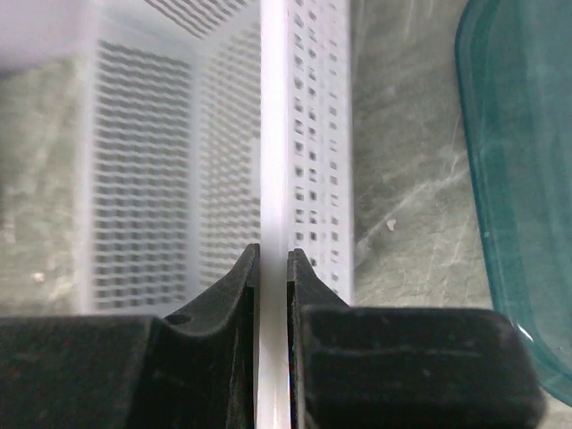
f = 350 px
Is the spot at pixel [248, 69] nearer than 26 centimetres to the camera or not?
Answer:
No
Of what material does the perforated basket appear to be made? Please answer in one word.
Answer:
Plastic
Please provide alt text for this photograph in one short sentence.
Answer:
A black gripper and a long white object are seen above a pale perforated basket and a teal container on a grey surface.
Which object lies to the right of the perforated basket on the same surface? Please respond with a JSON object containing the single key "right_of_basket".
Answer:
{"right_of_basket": "teal container"}
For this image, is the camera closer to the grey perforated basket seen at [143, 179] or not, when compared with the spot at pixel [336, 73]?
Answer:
No
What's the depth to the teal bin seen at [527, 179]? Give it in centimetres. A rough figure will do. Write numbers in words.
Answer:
Twenty-eight centimetres
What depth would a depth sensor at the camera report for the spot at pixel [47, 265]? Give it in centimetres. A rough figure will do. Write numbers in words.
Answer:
Forty-four centimetres
